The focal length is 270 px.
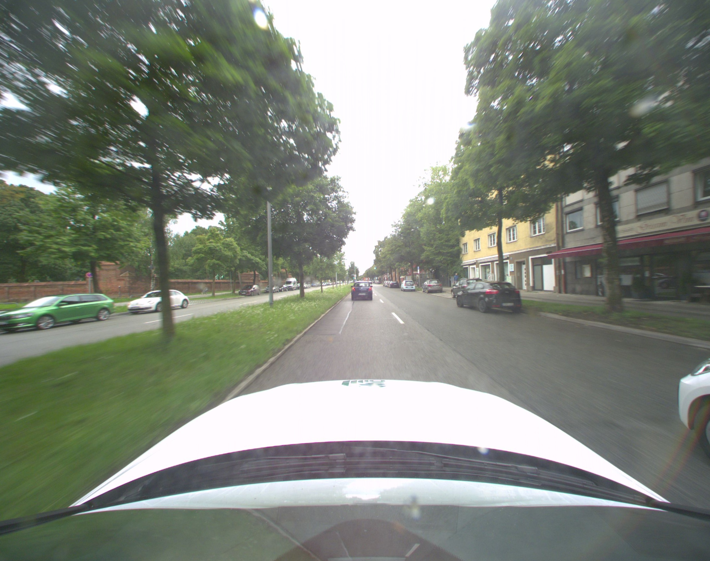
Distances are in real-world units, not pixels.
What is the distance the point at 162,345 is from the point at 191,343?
0.56 meters

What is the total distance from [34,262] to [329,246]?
49059mm

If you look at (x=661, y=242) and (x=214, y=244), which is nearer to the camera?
(x=661, y=242)

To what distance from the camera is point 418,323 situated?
9165 millimetres

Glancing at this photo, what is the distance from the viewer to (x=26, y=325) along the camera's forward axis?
35.9 ft

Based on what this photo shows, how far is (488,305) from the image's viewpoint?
465 inches

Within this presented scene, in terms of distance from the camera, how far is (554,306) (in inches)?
449

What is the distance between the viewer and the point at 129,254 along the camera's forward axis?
19.5m

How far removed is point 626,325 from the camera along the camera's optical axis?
7.68 meters

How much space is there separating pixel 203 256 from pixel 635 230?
114 ft

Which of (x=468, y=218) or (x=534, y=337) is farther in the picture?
(x=468, y=218)

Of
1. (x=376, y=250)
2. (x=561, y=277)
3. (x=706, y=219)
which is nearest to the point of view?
(x=706, y=219)

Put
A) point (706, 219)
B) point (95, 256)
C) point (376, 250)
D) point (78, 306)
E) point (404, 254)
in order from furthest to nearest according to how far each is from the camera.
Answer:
point (376, 250) > point (404, 254) > point (95, 256) > point (78, 306) > point (706, 219)

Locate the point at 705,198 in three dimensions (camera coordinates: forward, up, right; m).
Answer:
(10.96, 3.27, 14.27)

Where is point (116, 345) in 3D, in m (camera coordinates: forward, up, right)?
(5.62, -1.39, -5.15)

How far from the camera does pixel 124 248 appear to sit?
17684mm

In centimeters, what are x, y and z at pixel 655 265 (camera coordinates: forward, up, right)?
(1292, 66, 1435)

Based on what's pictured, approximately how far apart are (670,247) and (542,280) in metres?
8.96

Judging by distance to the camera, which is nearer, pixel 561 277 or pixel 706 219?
pixel 706 219

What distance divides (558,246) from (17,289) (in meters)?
53.4

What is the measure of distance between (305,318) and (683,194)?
17.0 m

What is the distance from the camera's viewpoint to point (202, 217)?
7569mm

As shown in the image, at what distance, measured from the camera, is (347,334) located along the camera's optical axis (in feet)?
24.1
